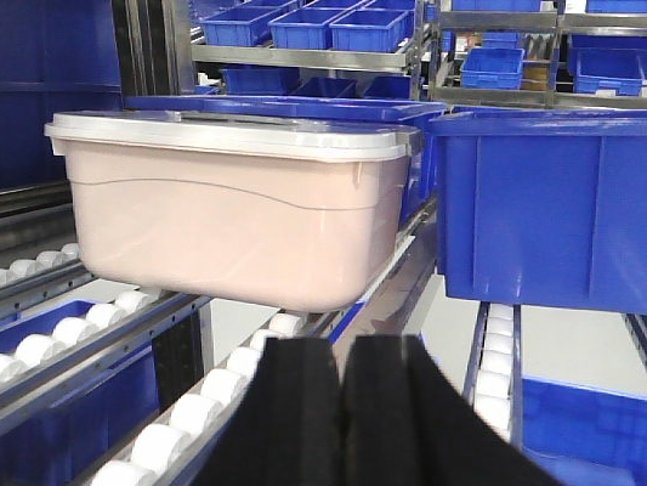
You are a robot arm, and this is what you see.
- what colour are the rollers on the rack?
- The rollers are white.
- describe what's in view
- A pale pink lidded tub and a blue bin sit on roller tracks, with shelves of more blue bins behind and dark gripper fingers at the bottom.
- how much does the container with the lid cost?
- Can't tell the price from a photo.
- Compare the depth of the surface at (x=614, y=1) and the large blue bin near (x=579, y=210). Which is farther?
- The surface at (x=614, y=1) is further away.
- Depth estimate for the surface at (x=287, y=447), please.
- Approximately 8.4 cm.
